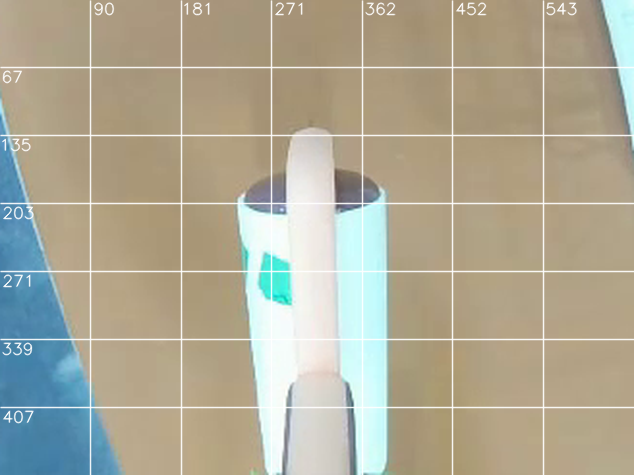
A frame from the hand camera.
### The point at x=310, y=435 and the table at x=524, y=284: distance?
Around 32.3 cm.

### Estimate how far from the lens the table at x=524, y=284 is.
Around 43.3 cm.

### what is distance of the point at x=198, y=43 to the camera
Around 41.2 cm.

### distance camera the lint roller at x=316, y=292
Around 15.7 cm.

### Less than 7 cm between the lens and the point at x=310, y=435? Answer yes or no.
No.

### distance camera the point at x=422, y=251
Around 43.2 cm.

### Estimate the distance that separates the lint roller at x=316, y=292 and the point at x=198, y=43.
Around 29.5 cm.

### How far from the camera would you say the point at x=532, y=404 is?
Around 44.9 cm.

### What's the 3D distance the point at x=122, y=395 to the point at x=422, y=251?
Around 22.1 cm.

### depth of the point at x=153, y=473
Around 46.1 cm.

